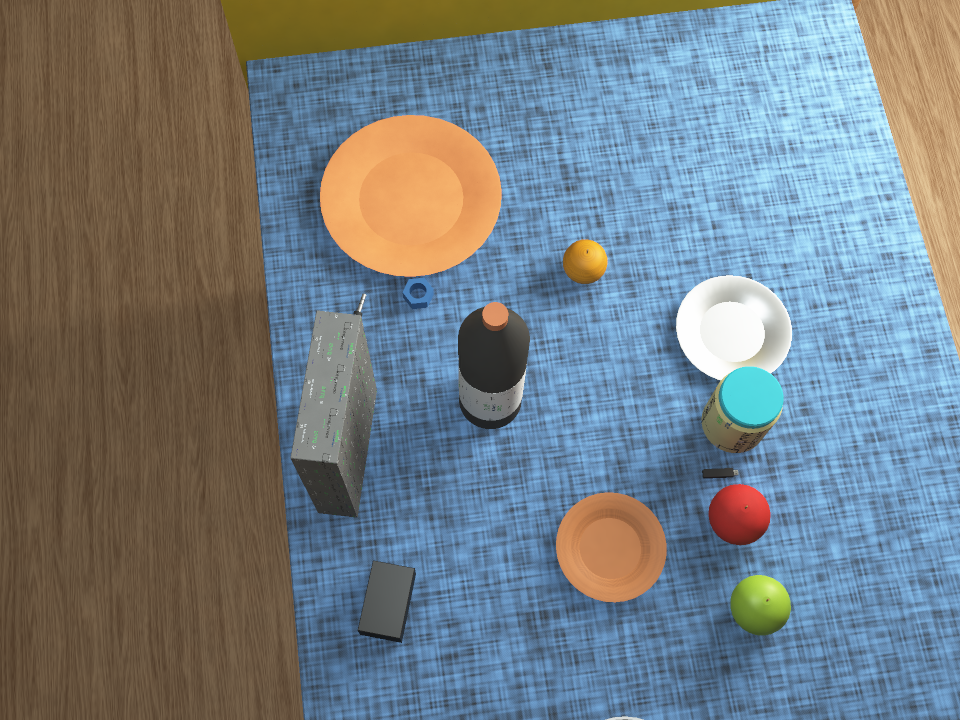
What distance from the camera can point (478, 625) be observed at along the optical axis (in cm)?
157.0

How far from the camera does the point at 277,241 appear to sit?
1.760 meters

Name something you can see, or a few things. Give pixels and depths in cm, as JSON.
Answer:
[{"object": "plate", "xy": [611, 547], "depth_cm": 160.4}, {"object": "bottle", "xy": [492, 365], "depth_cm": 143.8}]

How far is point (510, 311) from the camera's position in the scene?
1456 millimetres

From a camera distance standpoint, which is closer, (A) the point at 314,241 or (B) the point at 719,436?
(B) the point at 719,436

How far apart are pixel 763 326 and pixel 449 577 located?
57.4 centimetres

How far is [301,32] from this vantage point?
182.1cm

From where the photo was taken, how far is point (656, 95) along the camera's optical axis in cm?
185.4

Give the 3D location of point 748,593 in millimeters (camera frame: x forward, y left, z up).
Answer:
(1524, -342, -297)

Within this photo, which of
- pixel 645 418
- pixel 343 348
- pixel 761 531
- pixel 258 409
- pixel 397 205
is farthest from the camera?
pixel 258 409

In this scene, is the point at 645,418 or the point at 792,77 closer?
the point at 645,418

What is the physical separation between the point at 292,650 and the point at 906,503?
1.294 m

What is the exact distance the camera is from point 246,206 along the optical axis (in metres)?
2.757

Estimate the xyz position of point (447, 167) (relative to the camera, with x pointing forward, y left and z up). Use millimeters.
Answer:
(1802, 49, 289)

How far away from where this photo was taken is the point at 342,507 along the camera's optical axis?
1569 mm

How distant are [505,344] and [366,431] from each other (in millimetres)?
287

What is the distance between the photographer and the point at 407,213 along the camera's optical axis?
1.774 meters

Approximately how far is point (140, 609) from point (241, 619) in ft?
0.680
